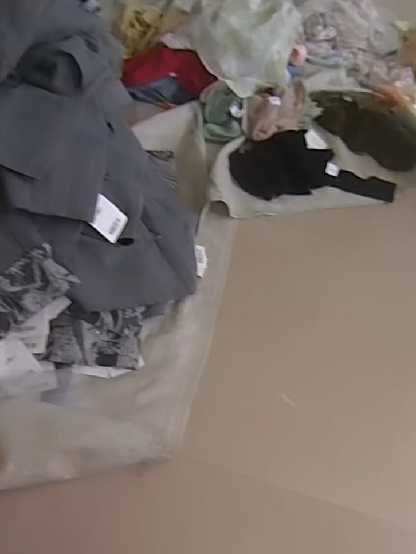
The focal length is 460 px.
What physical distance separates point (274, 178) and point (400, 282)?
393mm

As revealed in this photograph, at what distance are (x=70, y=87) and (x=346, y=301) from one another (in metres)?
0.732

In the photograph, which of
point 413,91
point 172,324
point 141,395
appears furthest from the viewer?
point 413,91

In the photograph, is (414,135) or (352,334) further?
(414,135)

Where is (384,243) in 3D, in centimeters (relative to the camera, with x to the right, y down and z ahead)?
(42.0, -8.0, 109.3)

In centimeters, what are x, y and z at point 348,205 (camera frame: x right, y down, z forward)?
(34.6, -17.7, 113.6)

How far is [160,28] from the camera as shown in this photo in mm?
1416

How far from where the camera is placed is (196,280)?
36.71 inches

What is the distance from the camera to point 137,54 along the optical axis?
53.75 inches

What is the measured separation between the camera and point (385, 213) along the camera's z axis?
1.129m

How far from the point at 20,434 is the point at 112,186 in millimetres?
465

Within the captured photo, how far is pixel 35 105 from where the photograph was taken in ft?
2.232

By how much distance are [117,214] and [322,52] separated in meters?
1.206

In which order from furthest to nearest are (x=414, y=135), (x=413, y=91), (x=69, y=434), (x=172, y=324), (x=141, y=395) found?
(x=413, y=91) → (x=414, y=135) → (x=172, y=324) → (x=141, y=395) → (x=69, y=434)

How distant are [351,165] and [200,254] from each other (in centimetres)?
55.0

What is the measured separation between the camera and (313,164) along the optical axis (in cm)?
119.8

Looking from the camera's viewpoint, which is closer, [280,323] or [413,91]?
[280,323]

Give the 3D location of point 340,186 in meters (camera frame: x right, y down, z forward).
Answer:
(0.340, -0.232, 1.183)

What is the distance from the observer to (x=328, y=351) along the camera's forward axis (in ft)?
3.366

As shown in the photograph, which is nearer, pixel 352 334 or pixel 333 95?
pixel 352 334

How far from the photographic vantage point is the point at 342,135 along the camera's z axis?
135.2 centimetres

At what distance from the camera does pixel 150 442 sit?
0.688 meters

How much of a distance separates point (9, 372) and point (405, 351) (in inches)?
30.92
